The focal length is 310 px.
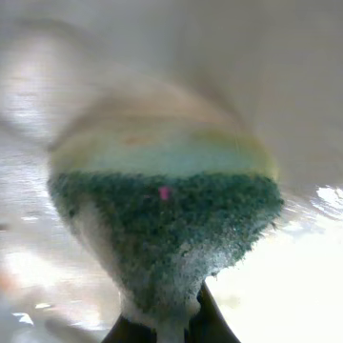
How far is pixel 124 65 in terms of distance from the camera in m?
0.070

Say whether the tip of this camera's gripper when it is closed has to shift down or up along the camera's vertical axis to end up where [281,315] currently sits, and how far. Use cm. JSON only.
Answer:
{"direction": "down", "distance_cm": 1.9}

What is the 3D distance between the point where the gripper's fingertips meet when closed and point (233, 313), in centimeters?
3.0

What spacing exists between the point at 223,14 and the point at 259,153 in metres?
0.035

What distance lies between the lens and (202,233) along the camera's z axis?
69 millimetres

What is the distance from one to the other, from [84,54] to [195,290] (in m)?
0.058

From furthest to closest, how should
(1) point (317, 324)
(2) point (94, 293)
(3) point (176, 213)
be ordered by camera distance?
(1) point (317, 324)
(2) point (94, 293)
(3) point (176, 213)

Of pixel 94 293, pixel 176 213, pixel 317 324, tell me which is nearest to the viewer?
pixel 176 213

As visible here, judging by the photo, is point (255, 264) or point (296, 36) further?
point (255, 264)

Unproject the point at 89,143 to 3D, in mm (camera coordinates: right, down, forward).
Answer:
(-19, -7, 74)

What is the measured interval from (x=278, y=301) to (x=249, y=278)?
0.017 metres

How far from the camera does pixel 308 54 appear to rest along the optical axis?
7.5 centimetres

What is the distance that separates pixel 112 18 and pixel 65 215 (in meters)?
0.048

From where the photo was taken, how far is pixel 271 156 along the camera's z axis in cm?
8.5

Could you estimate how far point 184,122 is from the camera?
0.076 m

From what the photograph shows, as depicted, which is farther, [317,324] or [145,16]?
[317,324]

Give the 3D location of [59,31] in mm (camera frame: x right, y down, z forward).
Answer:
(-24, -29, 65)

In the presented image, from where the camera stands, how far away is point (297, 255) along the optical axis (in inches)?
3.94

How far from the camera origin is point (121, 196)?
0.069 m

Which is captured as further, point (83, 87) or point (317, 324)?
point (317, 324)

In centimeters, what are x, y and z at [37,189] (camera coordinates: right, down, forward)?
(-3.4, 0.5, 7.9)

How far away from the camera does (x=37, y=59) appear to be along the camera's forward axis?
0.067m

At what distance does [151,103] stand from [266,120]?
0.031m

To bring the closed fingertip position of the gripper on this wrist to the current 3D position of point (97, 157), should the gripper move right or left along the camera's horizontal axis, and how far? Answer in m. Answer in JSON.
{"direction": "left", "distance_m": 0.017}

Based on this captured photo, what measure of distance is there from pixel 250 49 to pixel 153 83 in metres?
0.024

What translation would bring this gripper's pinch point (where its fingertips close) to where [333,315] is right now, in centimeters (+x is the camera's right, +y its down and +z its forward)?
(6.2, 2.1, 2.0)

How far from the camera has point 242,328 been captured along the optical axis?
0.363ft
